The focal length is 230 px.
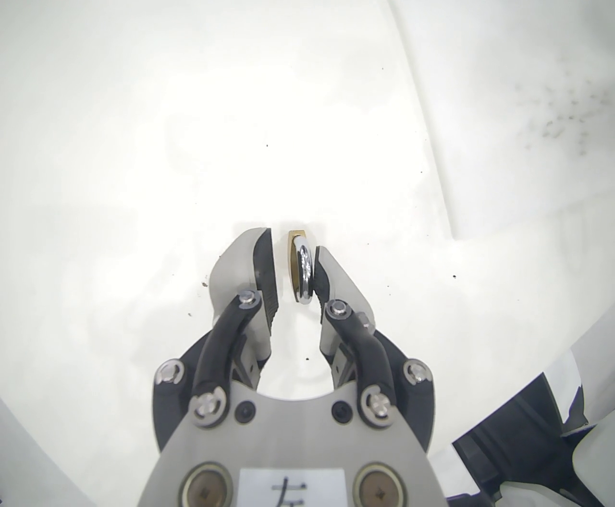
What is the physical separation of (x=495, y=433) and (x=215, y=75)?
3.205ft

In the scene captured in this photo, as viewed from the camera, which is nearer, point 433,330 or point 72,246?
point 72,246

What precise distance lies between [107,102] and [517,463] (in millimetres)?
1012

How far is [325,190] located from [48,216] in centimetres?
20.4

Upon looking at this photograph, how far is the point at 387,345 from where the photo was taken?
0.280 ft

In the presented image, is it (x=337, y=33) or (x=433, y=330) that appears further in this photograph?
(x=433, y=330)

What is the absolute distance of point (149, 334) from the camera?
0.172 m

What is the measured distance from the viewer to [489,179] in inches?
7.12

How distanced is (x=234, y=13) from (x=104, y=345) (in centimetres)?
26.6

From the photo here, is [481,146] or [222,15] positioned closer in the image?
[222,15]

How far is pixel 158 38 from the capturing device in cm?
15.2

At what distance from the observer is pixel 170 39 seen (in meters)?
0.152

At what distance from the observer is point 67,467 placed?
17.7 cm

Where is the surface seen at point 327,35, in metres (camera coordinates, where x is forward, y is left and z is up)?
(0.162, -0.021, 0.162)

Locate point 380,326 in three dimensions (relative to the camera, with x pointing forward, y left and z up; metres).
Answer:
(0.188, -0.067, -0.059)

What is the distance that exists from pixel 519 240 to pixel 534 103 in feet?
0.387

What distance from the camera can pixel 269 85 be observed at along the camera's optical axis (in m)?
0.162

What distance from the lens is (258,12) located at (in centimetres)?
15.6

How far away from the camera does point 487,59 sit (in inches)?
6.72

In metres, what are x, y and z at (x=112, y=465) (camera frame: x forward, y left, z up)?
(0.180, 0.163, -0.184)

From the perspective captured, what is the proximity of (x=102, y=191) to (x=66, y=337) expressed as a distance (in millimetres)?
116
